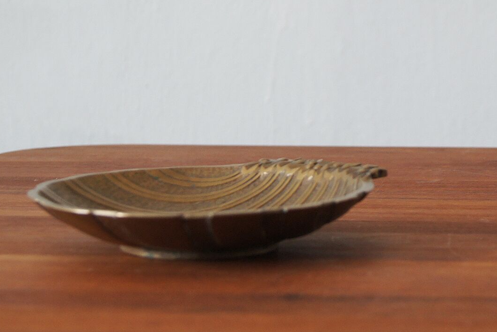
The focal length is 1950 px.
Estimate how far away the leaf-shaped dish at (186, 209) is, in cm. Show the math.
Edge pixels: (29, 195), (386, 171)
Real span ~ 15.9 cm
Apparent span = sqrt((386 - 29)**2 + (195 - 171)**2) = 358 px
Distance = focal length * real span / apparent span = 1950 * 15.9 / 358 = 86.6 cm
